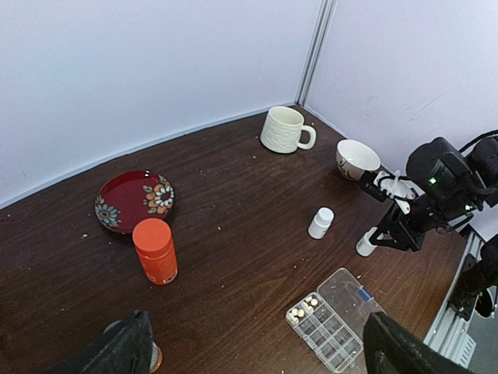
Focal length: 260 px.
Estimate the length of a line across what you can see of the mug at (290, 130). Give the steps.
Actual size ≈ 11.7 cm
Opposite edges: (283, 153), (297, 110)
Apparent size = √((297 - 283)² + (153 - 110)²) = 45 px
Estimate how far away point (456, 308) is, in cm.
40.1
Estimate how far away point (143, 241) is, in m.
0.305
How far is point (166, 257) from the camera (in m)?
0.327
